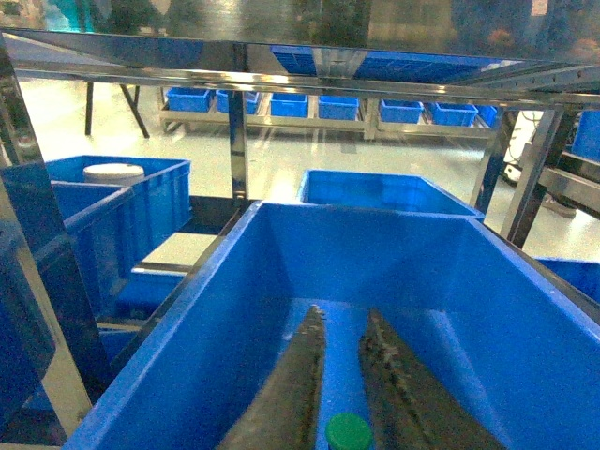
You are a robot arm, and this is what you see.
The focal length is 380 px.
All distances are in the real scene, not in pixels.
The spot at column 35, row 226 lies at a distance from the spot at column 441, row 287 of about 562 mm.
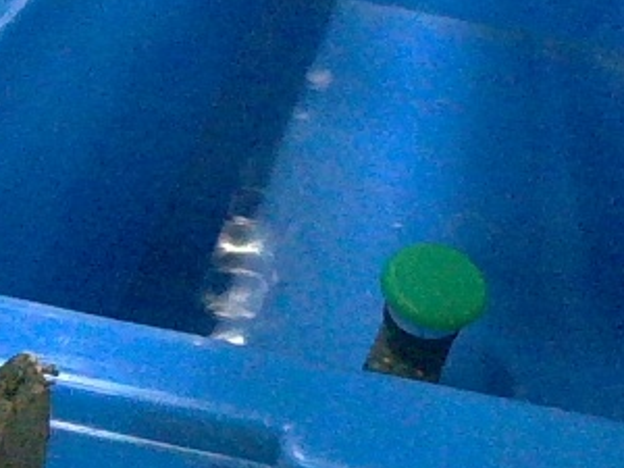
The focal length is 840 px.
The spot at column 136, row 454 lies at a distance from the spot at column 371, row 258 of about 263 mm.
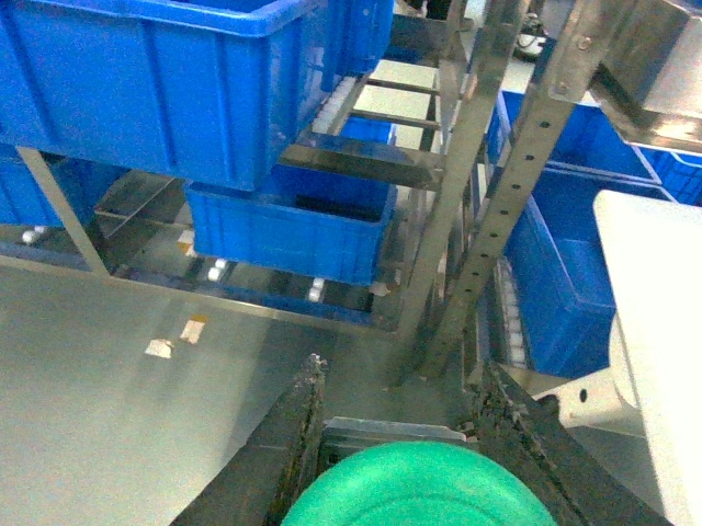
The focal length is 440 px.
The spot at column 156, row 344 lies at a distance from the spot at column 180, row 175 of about 790 mm.
